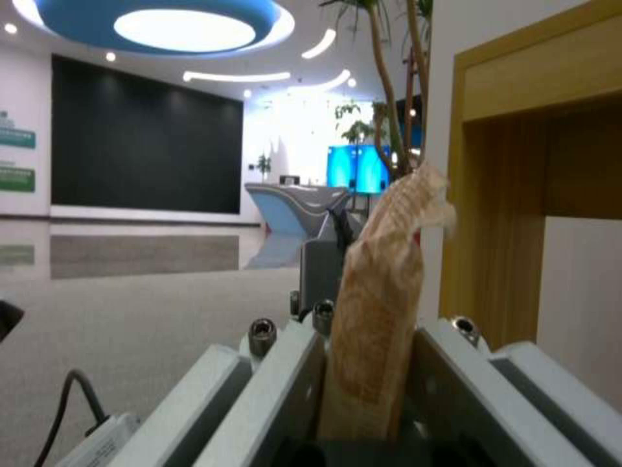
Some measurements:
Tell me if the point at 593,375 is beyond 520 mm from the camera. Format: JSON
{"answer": true}
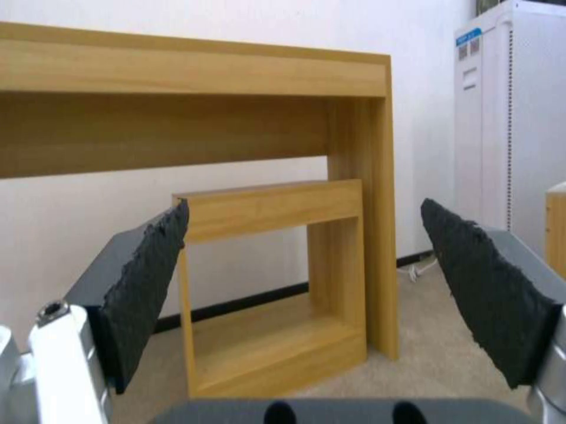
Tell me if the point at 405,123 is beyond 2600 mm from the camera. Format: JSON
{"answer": false}
